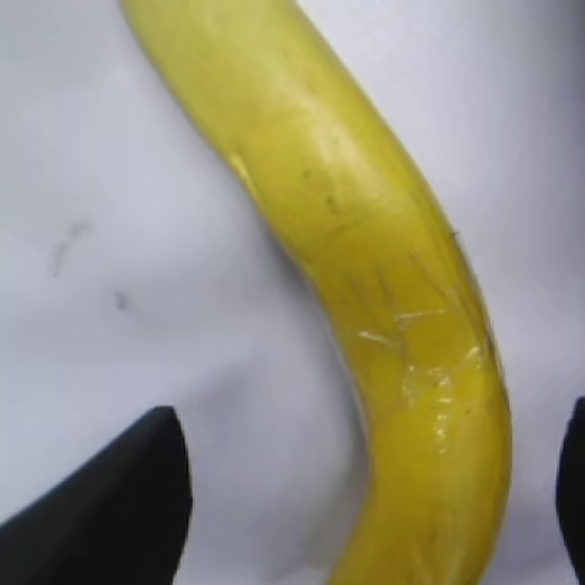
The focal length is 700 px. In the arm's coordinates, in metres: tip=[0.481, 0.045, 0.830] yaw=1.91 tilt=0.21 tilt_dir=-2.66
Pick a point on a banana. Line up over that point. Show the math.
Banana: at (384, 327)
Going straight down, the gripper lands at: (379, 445)
Offset right in the image ≈ 0.000 m
Offset up in the image ≈ 0.022 m
Image right, in the arm's axes = (cos(yaw), sin(yaw)) = (cos(1.91), sin(1.91)) = (-0.333, 0.943)
Image up, in the arm's axes = (-sin(yaw), cos(yaw)) = (-0.943, -0.333)
Move = offset right × image right + offset up × image up = 0.000 × (-0.333, 0.943) + 0.022 × (-0.943, -0.333) = (-0.021, -0.007) m
Target = tip + move = (0.481, 0.045) + (-0.021, -0.007) = (0.460, 0.038) m
Distance to move = √((-0.021)² + (-0.007)²) = 0.022 m
Already lined up (within 0.02 m)? 0.022 ≥ 0.02, so no
